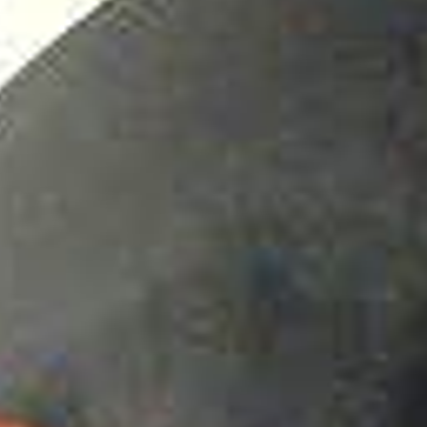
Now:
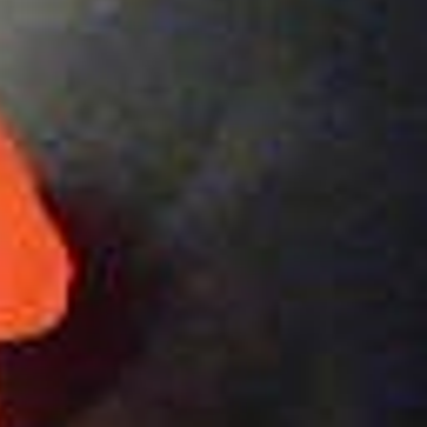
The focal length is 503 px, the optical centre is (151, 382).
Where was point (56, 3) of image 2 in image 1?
[5, 352]
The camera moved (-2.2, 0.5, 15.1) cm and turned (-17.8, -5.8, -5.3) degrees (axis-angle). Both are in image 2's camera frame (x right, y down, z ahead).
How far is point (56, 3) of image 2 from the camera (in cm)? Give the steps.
Match in image 1: (5, 352)
Lens distortion: too large to triangulate
Depth ~ 13.8 cm
